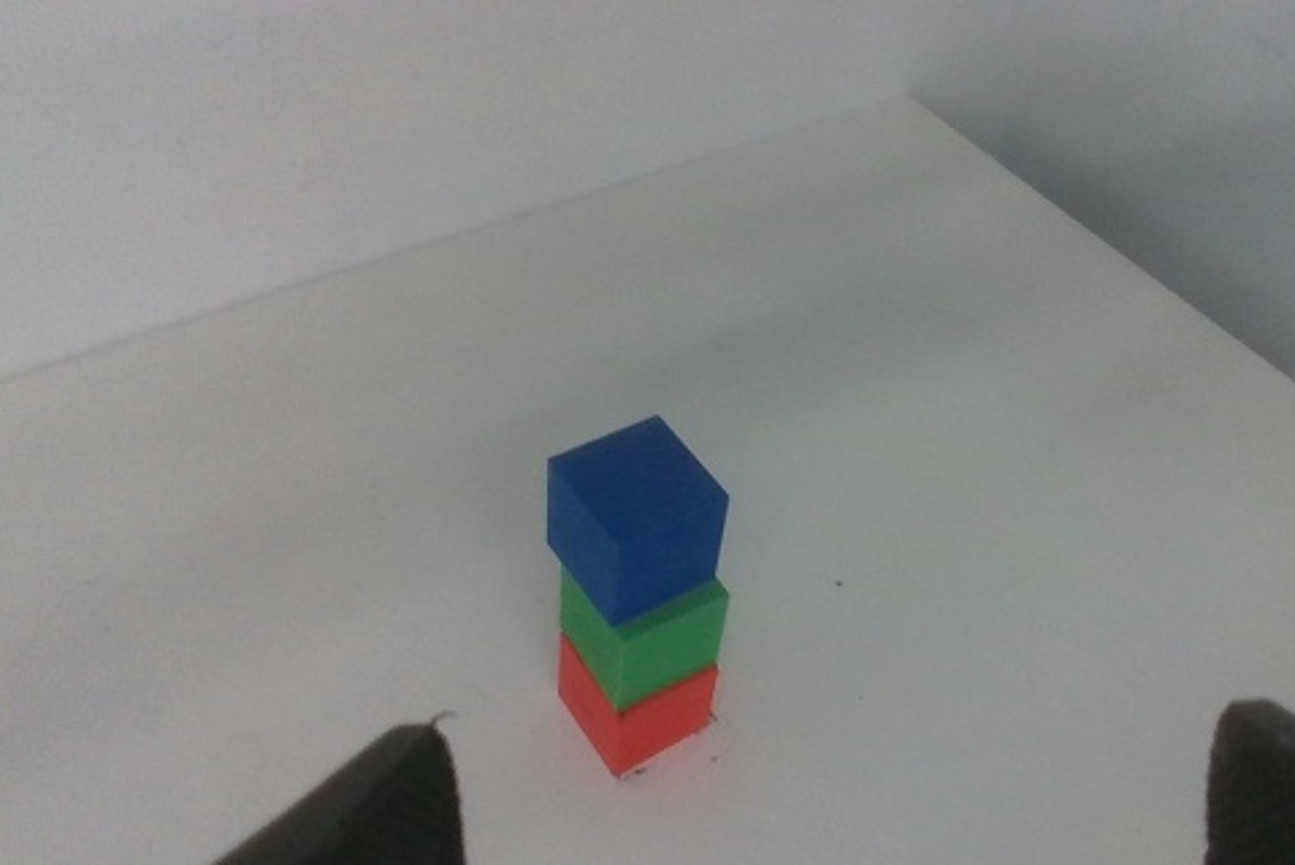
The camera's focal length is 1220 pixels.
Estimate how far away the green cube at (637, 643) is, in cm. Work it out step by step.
Actual size ≈ 6.0 cm
Endpoints: (572, 640), (718, 648)
Size in the image = √((718 − 572)² + (648 − 640)²) = 146 px
Depth = focal length × actual size / size in the image = 1220 × 6.0 / 146 = 50.1 cm
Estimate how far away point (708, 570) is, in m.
0.489
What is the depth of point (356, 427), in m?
0.651
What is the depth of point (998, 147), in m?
1.083
